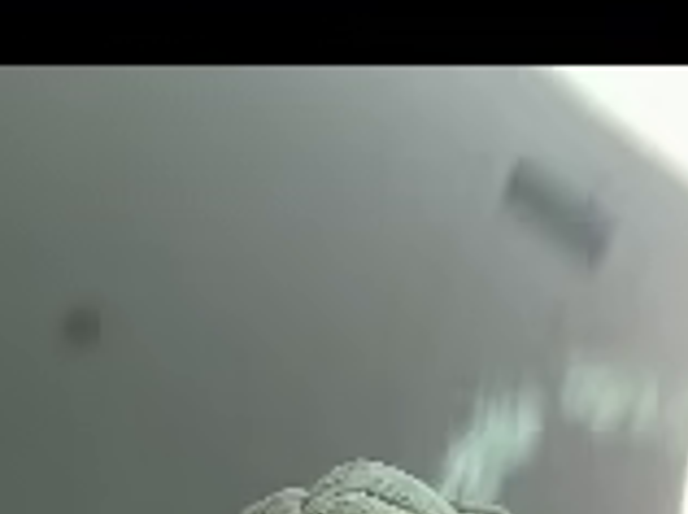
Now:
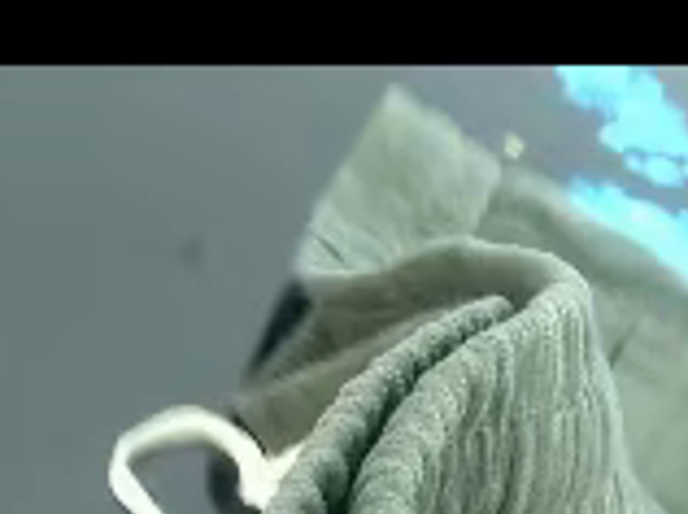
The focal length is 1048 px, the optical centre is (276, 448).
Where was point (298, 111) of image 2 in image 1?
out of view
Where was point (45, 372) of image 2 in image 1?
out of view
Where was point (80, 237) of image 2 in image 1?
out of view
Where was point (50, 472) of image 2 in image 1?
out of view
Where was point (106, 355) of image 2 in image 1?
out of view
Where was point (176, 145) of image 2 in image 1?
out of view
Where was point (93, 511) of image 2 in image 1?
out of view
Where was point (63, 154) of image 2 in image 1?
out of view
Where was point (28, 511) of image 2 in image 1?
out of view
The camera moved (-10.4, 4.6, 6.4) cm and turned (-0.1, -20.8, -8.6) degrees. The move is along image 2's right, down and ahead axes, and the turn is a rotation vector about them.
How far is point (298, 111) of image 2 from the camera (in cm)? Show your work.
Same point in image 1: out of view, so can't triangulate
Depth ~ 41.0 cm
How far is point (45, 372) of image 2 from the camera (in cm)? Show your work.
Same point in image 1: out of view, so can't triangulate
Depth ~ 35.3 cm
